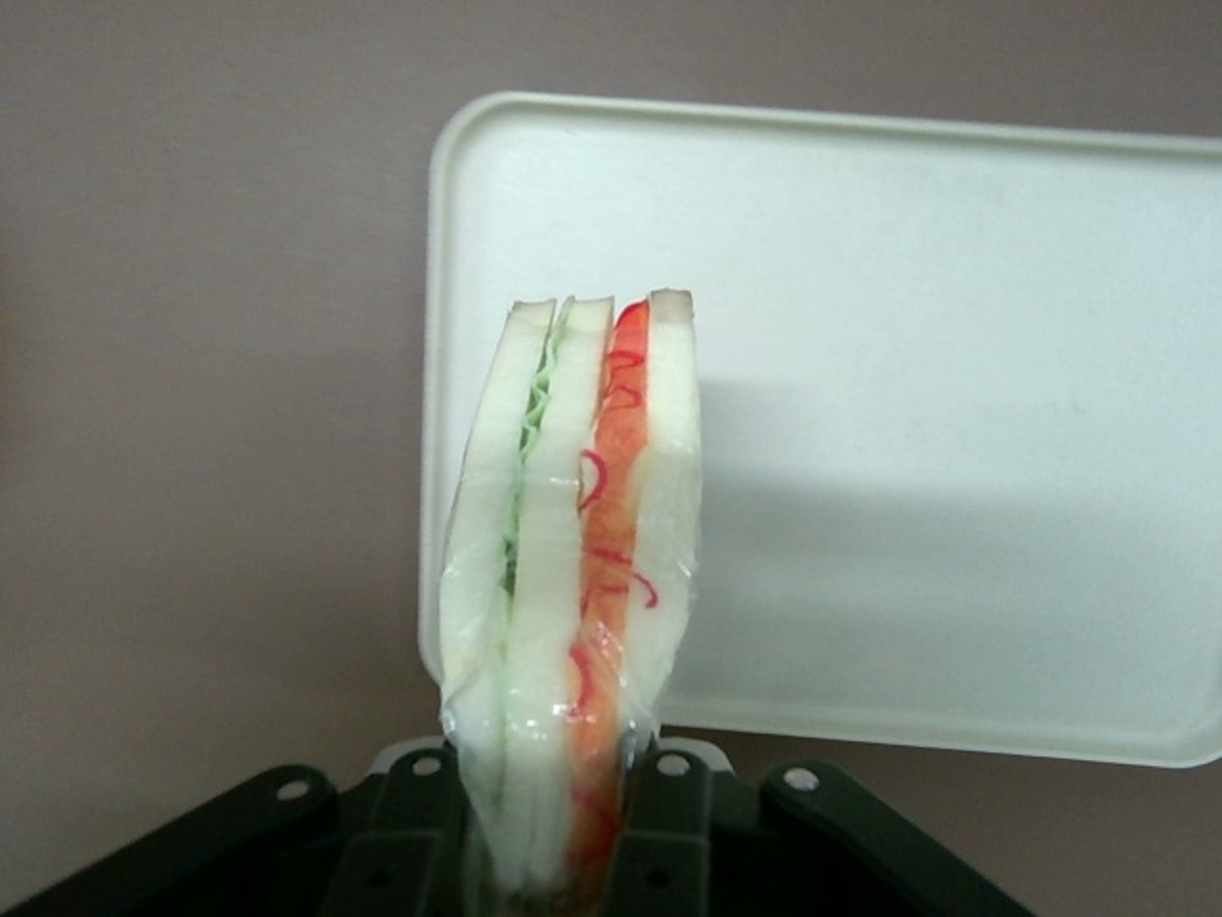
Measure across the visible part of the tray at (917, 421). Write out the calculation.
Physical span ~ 27.5 cm
Edge pixels: (806, 737), (849, 117)
Span in the image = sqrt((849 - 806)**2 + (737 - 117)**2) = 621 px
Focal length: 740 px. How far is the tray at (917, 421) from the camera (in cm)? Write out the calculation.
Depth = focal length * physical span / span in the image = 740 * 27.5 / 621 = 32.8 cm
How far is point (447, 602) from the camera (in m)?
0.141
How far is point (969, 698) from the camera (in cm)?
34.4
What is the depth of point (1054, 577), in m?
0.333
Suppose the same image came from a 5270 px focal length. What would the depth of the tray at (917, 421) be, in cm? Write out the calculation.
Depth = focal length * physical span / span in the image = 5270 * 27.5 / 621 = 233.4 cm
